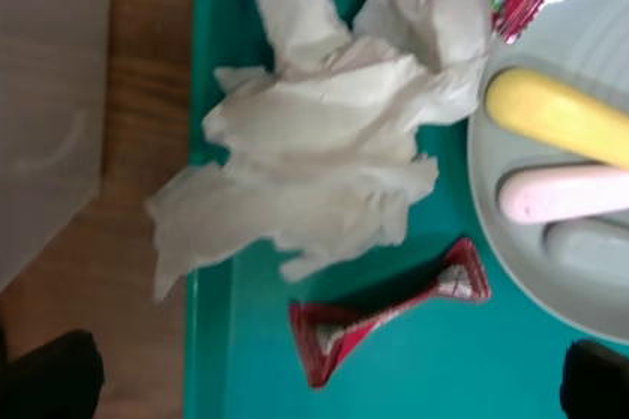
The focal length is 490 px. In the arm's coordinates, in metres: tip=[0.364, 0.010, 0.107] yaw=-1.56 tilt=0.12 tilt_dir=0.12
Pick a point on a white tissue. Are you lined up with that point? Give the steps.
White tissue: pixel (320, 182)
Going straight down, the gripper lands at: (332, 225)
Offset right in the image ~ -0.004 m
Offset up in the image ~ 0.015 m
Image right, in the arm's axes = (cos(yaw), sin(yaw)) = (cos(-1.56), sin(-1.56)) = (0.011, -1.000)
Image up, in the arm's axes = (-sin(yaw), cos(yaw)) = (1.000, 0.011)
Move = offset right * image right + offset up * image up = -0.004 * (0.011, -1.000) + 0.015 * (1.000, 0.011) = (0.015, 0.004) m
Goal = tip + move = (0.364, 0.010) + (0.015, 0.004) = (0.379, 0.014) m
Length of the move = sqrt(0.015**2 + 0.004**2) = 0.016 m
Lined up (within 0.02 m)? 0.016 < 0.02, so yes
